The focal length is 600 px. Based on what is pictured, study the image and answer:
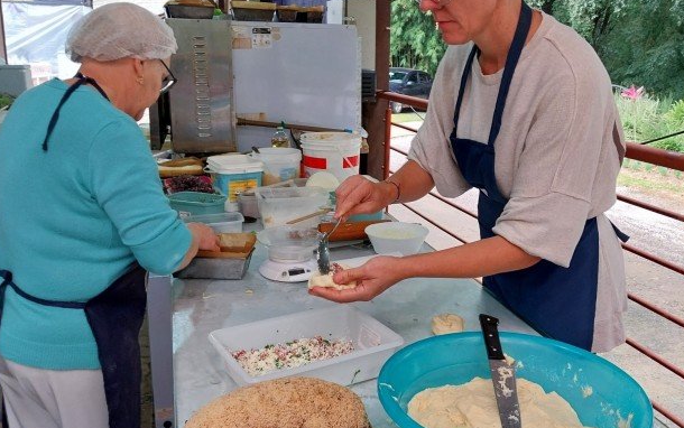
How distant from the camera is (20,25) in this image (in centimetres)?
1883

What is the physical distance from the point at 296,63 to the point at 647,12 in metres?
13.6

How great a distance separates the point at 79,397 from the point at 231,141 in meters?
2.28

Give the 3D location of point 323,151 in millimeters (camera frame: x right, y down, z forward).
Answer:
(-96, -322, 3126)

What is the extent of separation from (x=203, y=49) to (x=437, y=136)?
2.19 m

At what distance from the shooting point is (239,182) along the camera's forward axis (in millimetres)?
2865

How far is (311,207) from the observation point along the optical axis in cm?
256

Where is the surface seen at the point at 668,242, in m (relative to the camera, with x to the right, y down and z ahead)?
(4.32, 0.38, 7.90)

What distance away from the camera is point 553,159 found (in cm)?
142

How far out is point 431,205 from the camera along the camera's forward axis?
29.4 feet

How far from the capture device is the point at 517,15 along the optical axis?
1.59 meters

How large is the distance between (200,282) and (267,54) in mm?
2173

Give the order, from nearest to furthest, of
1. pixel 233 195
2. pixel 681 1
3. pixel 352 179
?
1. pixel 352 179
2. pixel 233 195
3. pixel 681 1

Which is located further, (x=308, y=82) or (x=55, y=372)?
(x=308, y=82)

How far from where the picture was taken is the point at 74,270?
170 centimetres

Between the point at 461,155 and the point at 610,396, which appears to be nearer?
the point at 610,396

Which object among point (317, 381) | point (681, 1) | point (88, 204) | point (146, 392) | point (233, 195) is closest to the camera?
point (317, 381)

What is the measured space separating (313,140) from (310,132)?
35 cm

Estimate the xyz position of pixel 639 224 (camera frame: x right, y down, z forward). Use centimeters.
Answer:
(429, 15, 862)

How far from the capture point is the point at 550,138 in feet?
4.70

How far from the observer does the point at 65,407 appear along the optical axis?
5.90 feet

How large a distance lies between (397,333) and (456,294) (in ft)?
1.28

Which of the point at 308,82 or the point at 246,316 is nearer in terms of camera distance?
the point at 246,316
